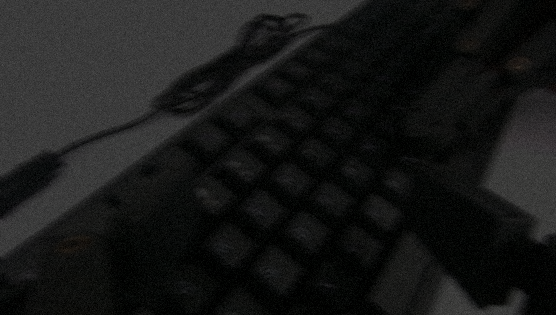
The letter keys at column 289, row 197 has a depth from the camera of 5 inches.
